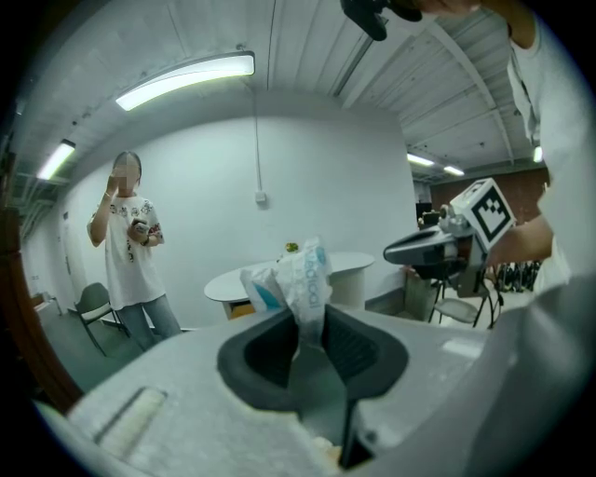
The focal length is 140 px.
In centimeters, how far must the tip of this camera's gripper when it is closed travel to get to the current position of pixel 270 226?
112.8

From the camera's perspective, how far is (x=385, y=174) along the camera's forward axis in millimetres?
1395

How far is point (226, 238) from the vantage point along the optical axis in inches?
44.46

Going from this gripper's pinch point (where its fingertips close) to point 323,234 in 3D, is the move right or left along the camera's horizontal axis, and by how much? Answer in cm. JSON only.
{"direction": "right", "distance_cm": 20.4}

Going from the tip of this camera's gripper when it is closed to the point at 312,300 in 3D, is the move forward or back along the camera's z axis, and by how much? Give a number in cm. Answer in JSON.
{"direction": "back", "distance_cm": 1.8}

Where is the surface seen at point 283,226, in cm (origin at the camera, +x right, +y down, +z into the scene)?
(-15.1, -8.2, 121.8)

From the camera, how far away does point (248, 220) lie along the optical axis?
1156 mm

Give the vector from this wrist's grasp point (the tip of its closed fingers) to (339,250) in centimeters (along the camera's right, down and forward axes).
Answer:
(36.8, 8.2, 122.6)

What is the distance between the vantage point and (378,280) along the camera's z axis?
147.3 cm

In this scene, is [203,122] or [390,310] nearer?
[203,122]

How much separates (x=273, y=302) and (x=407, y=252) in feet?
0.634

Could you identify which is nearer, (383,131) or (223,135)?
(223,135)

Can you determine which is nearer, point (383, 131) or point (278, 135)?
point (278, 135)

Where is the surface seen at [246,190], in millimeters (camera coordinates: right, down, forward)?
(-469, -394, 1133)

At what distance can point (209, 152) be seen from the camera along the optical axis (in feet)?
3.395

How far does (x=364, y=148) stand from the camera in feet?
4.340

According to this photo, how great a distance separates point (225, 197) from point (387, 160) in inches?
70.51

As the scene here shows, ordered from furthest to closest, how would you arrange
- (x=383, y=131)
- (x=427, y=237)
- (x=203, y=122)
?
(x=383, y=131) > (x=203, y=122) > (x=427, y=237)

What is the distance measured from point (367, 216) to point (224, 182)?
4.617ft

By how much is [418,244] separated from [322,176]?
1.229 meters

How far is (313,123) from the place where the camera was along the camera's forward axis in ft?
3.920

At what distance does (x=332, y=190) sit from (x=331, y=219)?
0.277 m

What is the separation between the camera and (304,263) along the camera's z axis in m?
0.100

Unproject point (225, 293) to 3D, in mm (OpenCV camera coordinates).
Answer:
(-391, 297, 653)

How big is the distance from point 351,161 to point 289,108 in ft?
2.784

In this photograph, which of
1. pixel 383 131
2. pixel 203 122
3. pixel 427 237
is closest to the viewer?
pixel 427 237

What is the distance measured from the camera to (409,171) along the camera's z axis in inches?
58.05
